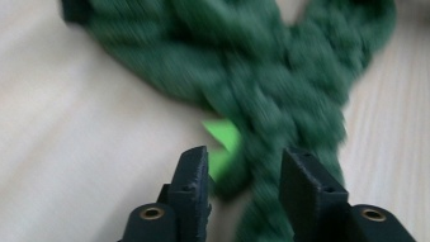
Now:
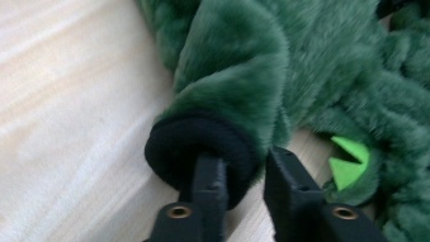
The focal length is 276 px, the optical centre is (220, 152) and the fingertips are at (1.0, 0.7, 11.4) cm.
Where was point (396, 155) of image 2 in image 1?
[257, 135]
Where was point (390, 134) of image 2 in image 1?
[253, 115]
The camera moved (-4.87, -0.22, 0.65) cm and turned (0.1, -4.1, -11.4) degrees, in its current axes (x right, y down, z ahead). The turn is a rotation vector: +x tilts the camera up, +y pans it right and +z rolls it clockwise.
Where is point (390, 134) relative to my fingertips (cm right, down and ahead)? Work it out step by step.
In image 1: (253, 115)
Lens distortion: small
Without the rotation = (253, 115) rotated by (-0.1, 4.1, 11.4) degrees = (280, 124)
Disparity in x = 280 - 390 = -110 px
Pixels from centre = 280 - 220 = 60 px
Depth = (focal length * move right - pixels from centre * move ahead) / disparity = (276 * (-4.87) - 60 * 0.65) / (-110) = (-1344.12 - 39) / (-110) = -1383.12 / (-110) = 12.6 cm
Right of the camera = (x - centre x) * depth / focal length = (390 - 220) * 12.6 / 276 = 7.8 cm
Down from the camera = (y - centre y) * depth / focal length = (134 - 152) * 12.6 / 276 = -0.8 cm
Offset = (right, down, depth) - fingertips = (7.8, -0.8, 12.6) - (1.0, 0.7, 11.4) = (6.8, -1.5, 1.2) cm
Between the fingers? no
